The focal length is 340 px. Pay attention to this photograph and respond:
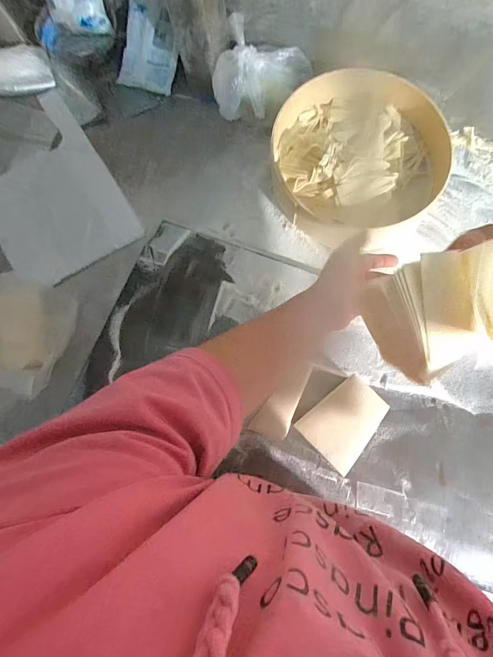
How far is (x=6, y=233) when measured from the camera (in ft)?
1.972

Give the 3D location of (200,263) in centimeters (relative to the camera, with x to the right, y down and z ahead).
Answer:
(-6.9, -10.5, 56.2)

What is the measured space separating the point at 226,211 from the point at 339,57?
322mm

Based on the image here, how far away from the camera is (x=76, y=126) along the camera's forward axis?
26.54 inches

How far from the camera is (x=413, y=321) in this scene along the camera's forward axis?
244mm

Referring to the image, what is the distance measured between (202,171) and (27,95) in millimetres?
371

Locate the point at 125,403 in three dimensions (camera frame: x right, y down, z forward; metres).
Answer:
(-0.077, 0.050, 0.234)

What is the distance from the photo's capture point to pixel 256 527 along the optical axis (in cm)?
21.1

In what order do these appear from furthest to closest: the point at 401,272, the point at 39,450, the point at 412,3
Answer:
1. the point at 412,3
2. the point at 401,272
3. the point at 39,450

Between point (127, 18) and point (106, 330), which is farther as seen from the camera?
point (127, 18)

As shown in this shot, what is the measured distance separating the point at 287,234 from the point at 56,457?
488 millimetres

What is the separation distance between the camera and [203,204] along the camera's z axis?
60.3cm

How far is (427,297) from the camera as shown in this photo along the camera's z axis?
0.776ft

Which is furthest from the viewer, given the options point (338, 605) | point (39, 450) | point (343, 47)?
point (343, 47)

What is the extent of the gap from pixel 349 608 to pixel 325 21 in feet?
2.434

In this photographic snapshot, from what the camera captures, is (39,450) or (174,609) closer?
(174,609)

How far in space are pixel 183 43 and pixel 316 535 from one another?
71.1 cm

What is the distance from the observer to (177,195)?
0.605 m

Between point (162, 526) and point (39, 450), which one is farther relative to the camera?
point (39, 450)

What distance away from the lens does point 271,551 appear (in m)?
0.193

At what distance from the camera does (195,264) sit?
0.563 m

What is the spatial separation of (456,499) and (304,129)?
665mm

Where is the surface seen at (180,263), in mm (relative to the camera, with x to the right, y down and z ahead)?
(-102, -105, 564)
